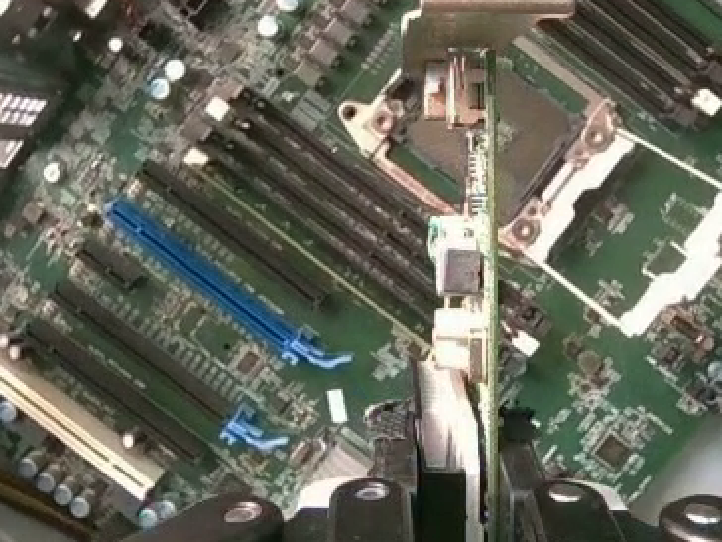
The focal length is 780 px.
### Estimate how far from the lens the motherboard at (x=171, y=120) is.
31.7 cm

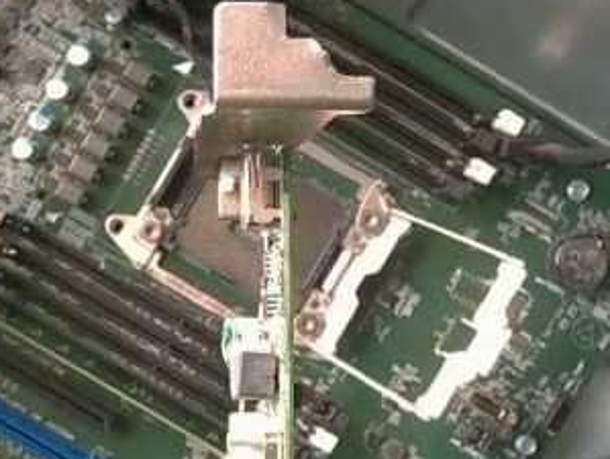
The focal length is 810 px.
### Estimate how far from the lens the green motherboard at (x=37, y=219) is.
30.5 cm

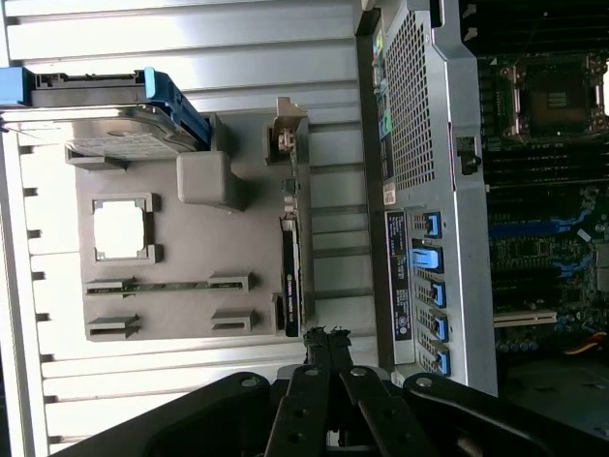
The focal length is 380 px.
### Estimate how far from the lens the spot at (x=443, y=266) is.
21.7 cm

